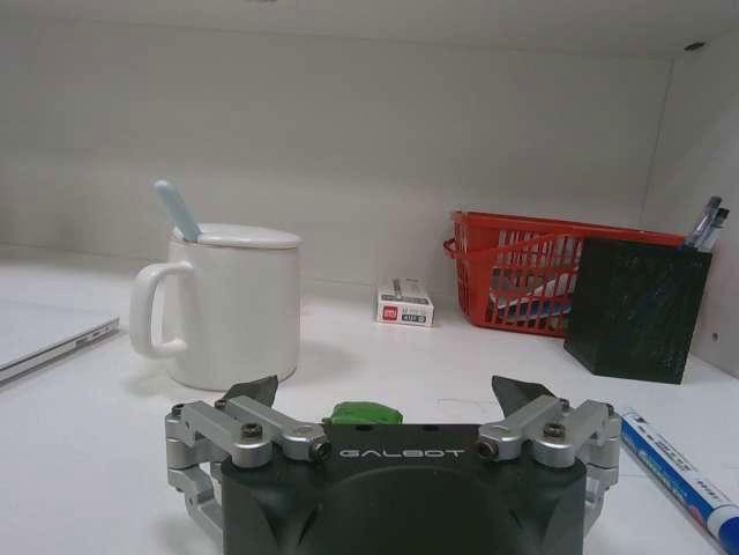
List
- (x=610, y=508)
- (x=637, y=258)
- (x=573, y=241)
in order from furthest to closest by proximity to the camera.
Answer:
1. (x=573, y=241)
2. (x=637, y=258)
3. (x=610, y=508)

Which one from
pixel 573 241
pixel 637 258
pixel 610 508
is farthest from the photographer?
pixel 573 241

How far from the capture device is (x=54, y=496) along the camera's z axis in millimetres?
182

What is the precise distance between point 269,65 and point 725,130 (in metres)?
0.531

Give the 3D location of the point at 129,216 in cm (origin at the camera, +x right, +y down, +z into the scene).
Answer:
(-34.4, -9.3, 66.2)

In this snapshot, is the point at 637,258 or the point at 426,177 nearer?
the point at 637,258

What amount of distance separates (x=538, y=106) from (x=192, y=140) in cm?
47.0

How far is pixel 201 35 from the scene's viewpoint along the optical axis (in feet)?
1.988

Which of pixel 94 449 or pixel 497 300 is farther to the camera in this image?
pixel 497 300

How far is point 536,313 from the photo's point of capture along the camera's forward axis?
0.466 metres

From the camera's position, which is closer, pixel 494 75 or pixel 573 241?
pixel 573 241

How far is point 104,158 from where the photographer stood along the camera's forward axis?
652 mm

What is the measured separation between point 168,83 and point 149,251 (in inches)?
9.41

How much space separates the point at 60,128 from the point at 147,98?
5.63 inches

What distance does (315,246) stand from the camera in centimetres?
64.1

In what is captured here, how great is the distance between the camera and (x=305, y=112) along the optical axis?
1.997ft

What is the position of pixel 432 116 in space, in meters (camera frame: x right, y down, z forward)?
(0.090, -0.216, 0.594)

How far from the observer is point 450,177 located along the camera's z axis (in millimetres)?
606

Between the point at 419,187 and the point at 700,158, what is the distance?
1.036 feet

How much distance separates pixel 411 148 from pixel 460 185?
0.082m

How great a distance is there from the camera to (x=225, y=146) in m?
0.628

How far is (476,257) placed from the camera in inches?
18.11

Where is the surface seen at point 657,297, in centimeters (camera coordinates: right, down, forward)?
(23.4, 1.4, 35.6)
